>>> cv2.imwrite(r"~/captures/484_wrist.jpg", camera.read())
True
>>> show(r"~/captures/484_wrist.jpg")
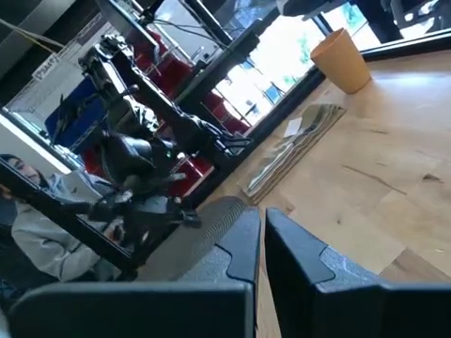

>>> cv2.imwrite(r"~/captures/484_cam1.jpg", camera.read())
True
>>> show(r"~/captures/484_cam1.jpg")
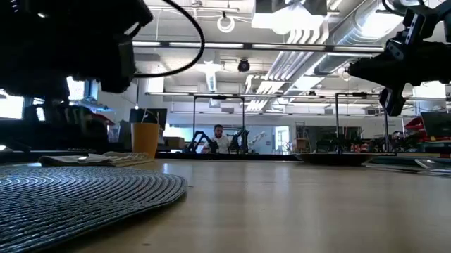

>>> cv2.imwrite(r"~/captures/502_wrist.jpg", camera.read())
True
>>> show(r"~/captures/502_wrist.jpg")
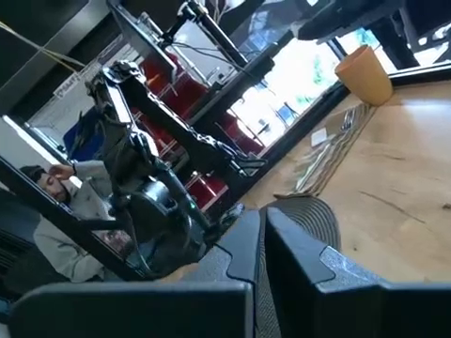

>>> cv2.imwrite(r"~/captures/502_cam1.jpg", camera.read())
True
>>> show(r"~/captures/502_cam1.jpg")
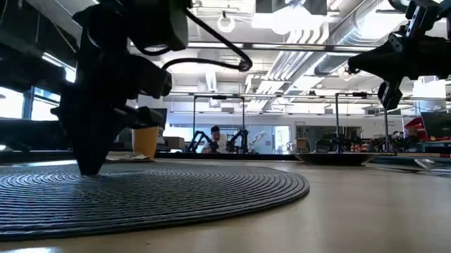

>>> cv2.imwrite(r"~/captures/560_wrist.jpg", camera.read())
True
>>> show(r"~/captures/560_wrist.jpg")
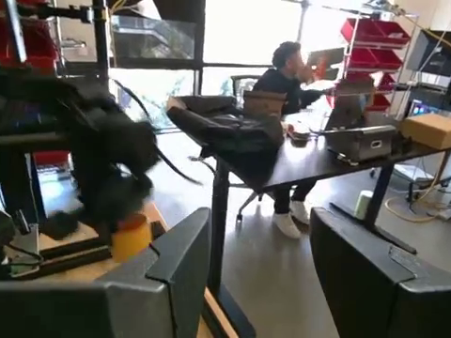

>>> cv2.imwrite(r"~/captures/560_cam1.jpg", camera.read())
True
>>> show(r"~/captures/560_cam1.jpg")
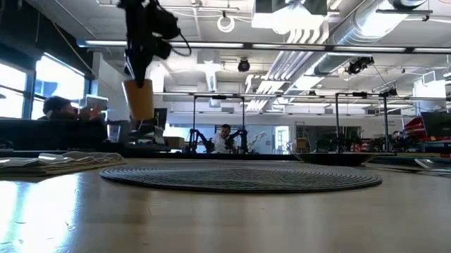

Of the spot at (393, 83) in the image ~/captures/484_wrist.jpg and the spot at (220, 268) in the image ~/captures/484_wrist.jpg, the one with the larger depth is the spot at (393, 83) in the image ~/captures/484_wrist.jpg.
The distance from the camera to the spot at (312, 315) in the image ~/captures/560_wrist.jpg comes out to 157.8 cm.
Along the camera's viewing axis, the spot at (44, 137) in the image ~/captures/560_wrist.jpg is 90.2 cm out.
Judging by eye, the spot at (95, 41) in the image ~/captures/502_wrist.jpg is 340.5 cm from the camera.
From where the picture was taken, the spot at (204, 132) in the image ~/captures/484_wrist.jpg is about 72.7 cm away.
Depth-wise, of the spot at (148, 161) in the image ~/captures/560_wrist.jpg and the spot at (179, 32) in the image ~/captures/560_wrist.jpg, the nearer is the spot at (148, 161) in the image ~/captures/560_wrist.jpg.
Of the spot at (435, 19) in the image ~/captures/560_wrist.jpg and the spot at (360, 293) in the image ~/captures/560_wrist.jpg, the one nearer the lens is the spot at (360, 293) in the image ~/captures/560_wrist.jpg.
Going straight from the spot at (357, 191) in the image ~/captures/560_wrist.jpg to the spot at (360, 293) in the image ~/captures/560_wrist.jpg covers 303.6 cm.
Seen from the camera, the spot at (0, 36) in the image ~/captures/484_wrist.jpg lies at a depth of 316.6 cm.
